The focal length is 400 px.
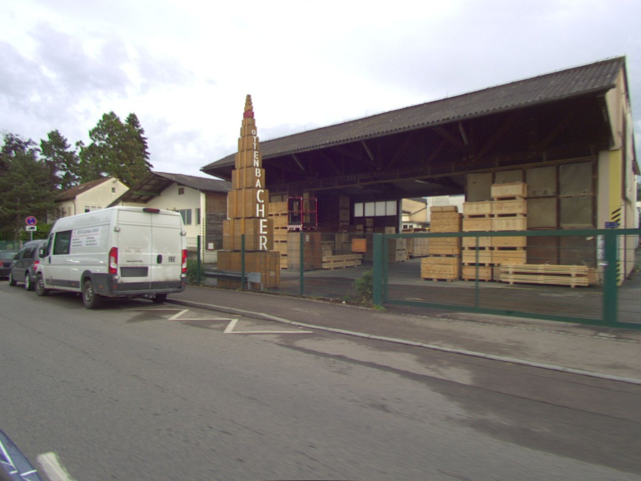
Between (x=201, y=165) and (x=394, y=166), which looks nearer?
(x=394, y=166)

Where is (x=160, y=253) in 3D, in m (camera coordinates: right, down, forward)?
(-4.08, 0.34, 10.14)

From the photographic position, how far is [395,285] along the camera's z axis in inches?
366

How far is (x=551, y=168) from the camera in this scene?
14.2m

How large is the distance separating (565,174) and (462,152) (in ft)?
12.8

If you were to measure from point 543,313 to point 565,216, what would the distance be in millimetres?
8284

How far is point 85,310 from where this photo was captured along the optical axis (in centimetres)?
946

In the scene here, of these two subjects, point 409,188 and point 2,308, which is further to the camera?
point 409,188

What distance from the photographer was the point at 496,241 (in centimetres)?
1469

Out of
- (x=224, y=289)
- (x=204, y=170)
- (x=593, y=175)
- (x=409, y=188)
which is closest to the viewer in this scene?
(x=224, y=289)

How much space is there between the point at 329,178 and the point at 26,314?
14625 mm

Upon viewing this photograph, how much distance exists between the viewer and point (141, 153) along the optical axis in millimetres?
70901

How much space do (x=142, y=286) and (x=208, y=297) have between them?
1.79 m

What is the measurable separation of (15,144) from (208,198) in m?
48.2

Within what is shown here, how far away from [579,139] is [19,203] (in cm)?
5641

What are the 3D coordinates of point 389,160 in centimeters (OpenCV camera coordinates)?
(316, -356, 1846)

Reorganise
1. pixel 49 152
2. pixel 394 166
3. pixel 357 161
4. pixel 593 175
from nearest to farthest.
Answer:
pixel 593 175 → pixel 394 166 → pixel 357 161 → pixel 49 152

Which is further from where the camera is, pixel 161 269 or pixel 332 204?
pixel 332 204

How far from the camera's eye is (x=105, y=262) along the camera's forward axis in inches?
369

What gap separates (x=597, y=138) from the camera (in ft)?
44.8

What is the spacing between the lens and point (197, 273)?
45.6 ft

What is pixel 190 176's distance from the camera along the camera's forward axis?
30.9 meters

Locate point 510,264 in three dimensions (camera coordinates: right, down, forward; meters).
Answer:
(6.58, 0.82, 14.01)
